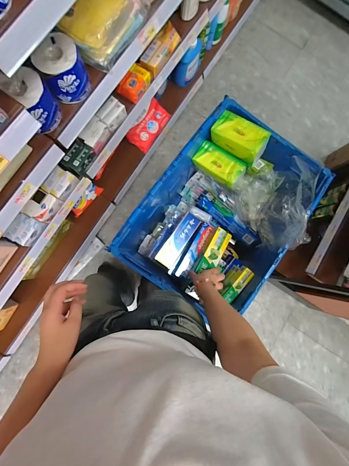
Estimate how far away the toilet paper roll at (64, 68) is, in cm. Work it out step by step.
Edges: (43, 39), (85, 99)
Real size ≈ 18.4 cm
Apparent size = √((85 − 43)² + (99 − 39)²) = 73 px
Focal length ≈ 240 px
Depth = focal length × real size / apparent size = 240 × 18.4 / 73 = 60.5 cm
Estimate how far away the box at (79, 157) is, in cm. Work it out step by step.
Edges: (83, 141), (65, 170)
Real size ≈ 12.7 cm
Apparent size = √((83 − 65)² + (170 − 141)²) = 34 px
Depth = focal length × real size / apparent size = 240 × 12.7 / 34 = 89.6 cm
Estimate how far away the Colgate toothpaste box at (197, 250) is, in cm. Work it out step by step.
Edges: (210, 224), (178, 277)
Real size ≈ 20.3 cm
Apparent size = √((210 − 178)² + (277 − 224)²) = 62 px
Depth = focal length × real size / apparent size = 240 × 20.3 / 62 = 78.6 cm
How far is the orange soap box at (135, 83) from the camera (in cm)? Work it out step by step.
Edges: (146, 69), (124, 98)
Real size ≈ 13.7 cm
Apparent size = √((146 − 124)² + (98 − 69)²) = 36 px
Depth = focal length × real size / apparent size = 240 × 13.7 / 36 = 91.3 cm
